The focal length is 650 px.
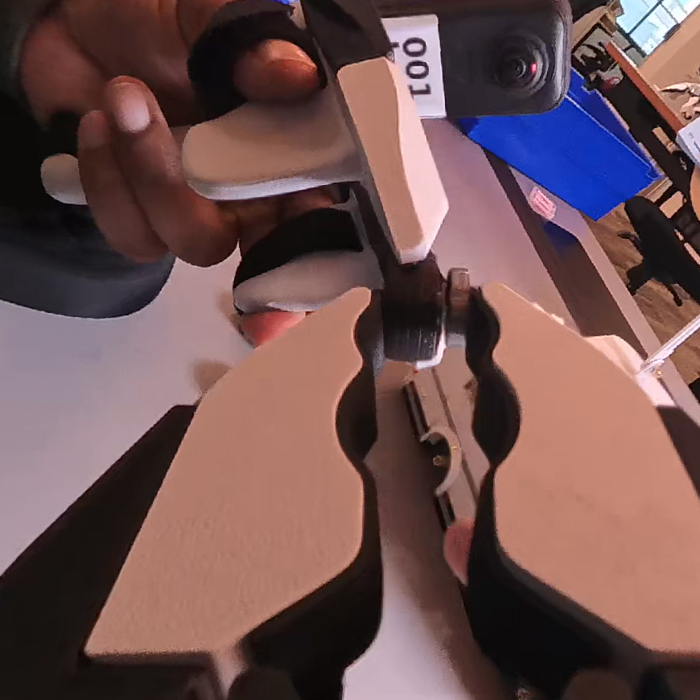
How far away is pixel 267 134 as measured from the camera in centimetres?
15.9

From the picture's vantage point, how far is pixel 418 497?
29.9 centimetres

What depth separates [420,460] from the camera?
1.038 ft

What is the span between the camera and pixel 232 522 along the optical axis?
79 mm

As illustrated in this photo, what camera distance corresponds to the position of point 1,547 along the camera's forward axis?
7.42 inches

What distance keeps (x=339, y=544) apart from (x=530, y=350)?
1.89 inches

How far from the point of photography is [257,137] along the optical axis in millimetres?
159

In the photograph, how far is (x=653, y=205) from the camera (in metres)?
2.498

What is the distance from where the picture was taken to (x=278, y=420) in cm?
9.4

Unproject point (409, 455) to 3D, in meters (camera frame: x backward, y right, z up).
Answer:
(-0.315, 0.031, -0.051)

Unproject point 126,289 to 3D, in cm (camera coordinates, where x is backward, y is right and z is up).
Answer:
(-25.4, -8.1, 2.3)

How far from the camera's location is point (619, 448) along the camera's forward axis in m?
0.083

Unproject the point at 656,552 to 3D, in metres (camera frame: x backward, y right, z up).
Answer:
(-0.069, 0.035, -0.023)
